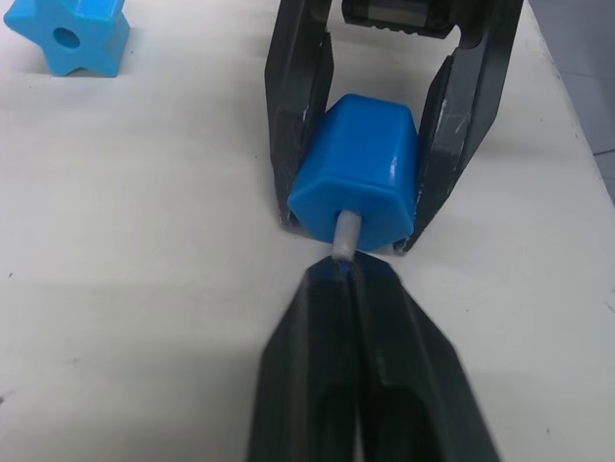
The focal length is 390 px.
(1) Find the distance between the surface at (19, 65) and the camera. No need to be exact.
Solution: ~146 mm
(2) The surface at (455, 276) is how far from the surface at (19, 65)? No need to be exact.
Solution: ~174 mm
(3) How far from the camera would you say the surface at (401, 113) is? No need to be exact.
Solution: ~105 mm
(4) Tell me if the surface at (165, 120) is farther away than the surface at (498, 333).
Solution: yes
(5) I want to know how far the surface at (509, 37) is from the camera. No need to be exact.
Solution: ~91 mm
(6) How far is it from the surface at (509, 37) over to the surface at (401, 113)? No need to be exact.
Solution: ~30 mm
